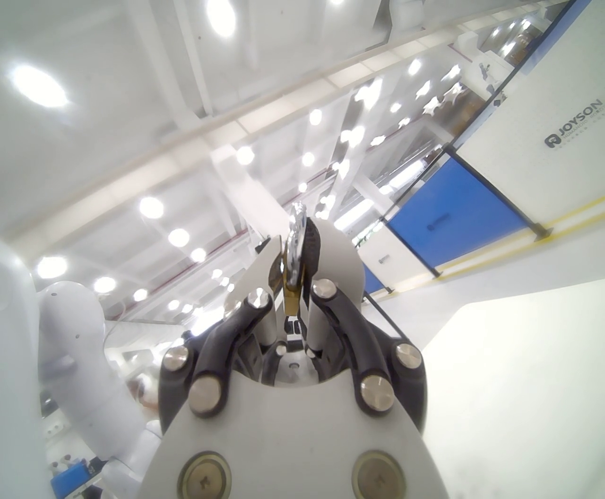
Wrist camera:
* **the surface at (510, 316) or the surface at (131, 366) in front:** the surface at (510, 316)
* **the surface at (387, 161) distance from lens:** 6.64 metres
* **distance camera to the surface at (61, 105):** 2.23 metres
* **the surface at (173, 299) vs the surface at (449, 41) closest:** the surface at (449, 41)
